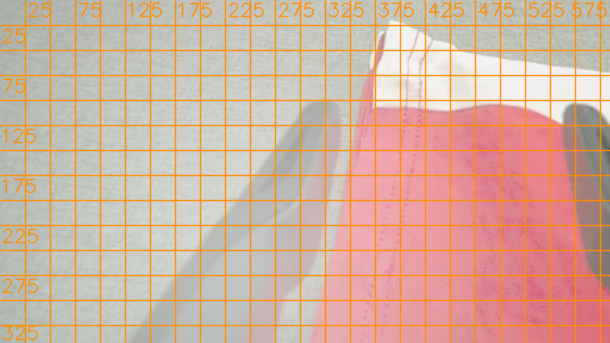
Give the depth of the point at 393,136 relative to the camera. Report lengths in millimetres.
Approximately 183 mm

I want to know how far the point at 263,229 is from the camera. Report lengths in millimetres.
Approximately 81 mm

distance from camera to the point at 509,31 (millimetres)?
Approximately 240 mm

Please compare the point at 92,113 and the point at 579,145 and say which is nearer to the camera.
The point at 579,145

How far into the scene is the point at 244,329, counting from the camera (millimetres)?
Approximately 74 mm

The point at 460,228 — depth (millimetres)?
Approximately 164 mm

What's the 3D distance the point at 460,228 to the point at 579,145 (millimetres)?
Approximately 79 mm

